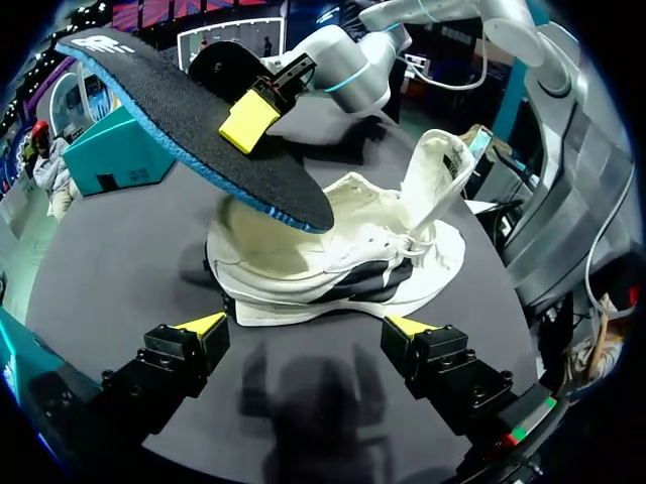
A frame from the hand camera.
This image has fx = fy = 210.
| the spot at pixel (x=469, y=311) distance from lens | 221 mm |
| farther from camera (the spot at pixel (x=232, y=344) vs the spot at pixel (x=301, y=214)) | the spot at pixel (x=232, y=344) |
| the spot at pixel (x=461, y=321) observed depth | 212 mm |
